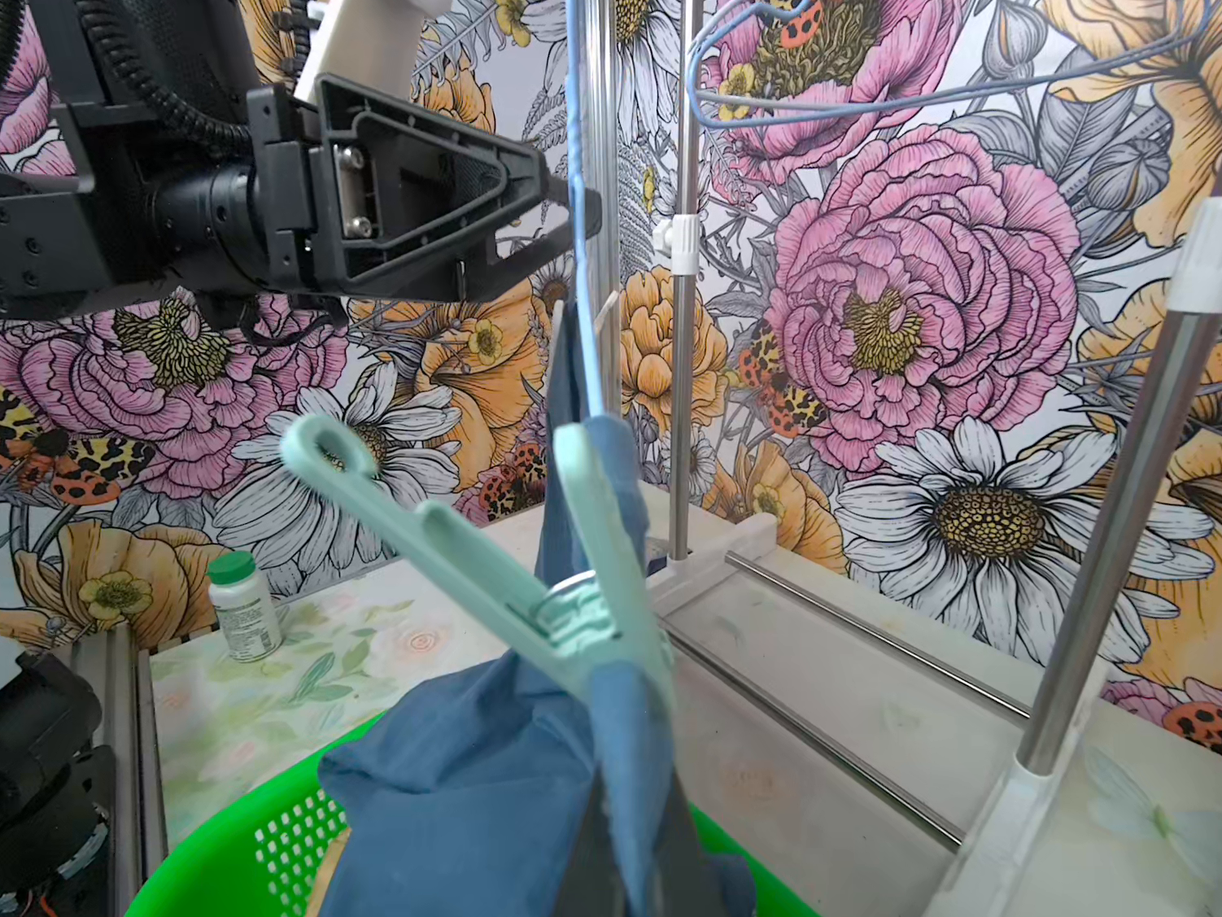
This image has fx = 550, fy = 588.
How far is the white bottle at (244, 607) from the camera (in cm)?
55.5
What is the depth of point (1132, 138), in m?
0.442
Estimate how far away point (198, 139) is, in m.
0.226
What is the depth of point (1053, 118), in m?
0.475
